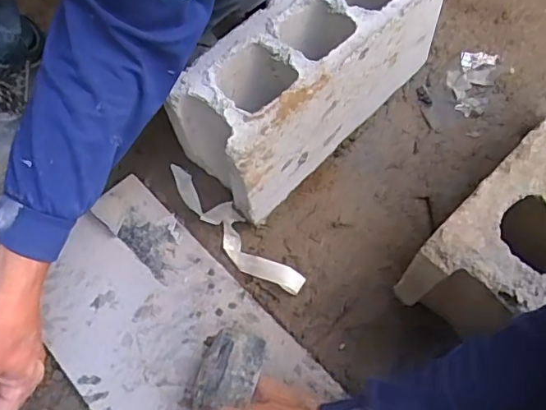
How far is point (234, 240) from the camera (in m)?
0.70
